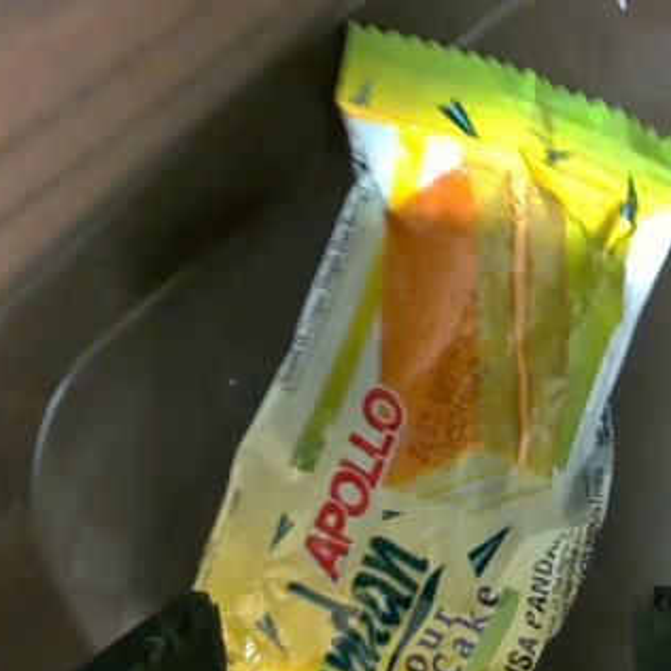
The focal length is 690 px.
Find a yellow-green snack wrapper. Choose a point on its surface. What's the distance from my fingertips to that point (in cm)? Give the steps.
Where the fingertips would meet: at (414, 627), depth ≈ 9.5 cm
Yellow-green snack wrapper: at (400, 553), depth ≈ 11.2 cm
Forward = object depth - fingertip depth = 11.2 - 9.5 = 1.7 cm
Right of the fingertips ≈ -0.3 cm
Down from the fingertips ≈ -0.6 cm
Total distance = √(forward² + right² + down²) = √(1.7² + (-0.3)² + (-0.6)²) = 1.8 cm
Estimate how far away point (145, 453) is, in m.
0.133
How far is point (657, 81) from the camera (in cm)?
11.5
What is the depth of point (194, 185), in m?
0.132
